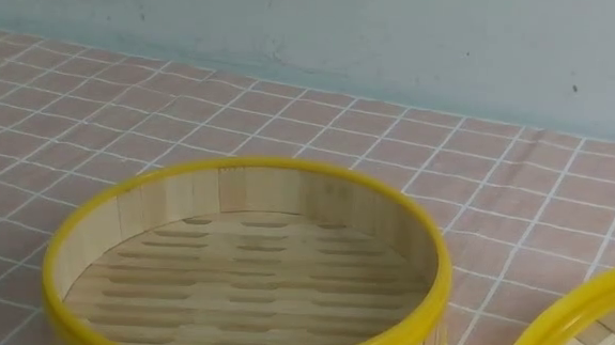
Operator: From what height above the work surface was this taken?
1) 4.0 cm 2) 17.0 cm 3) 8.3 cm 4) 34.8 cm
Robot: 4)
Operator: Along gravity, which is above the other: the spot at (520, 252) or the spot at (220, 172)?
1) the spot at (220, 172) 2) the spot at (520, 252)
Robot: 1)
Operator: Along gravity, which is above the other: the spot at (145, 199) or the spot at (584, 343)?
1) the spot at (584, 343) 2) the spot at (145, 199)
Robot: 2)
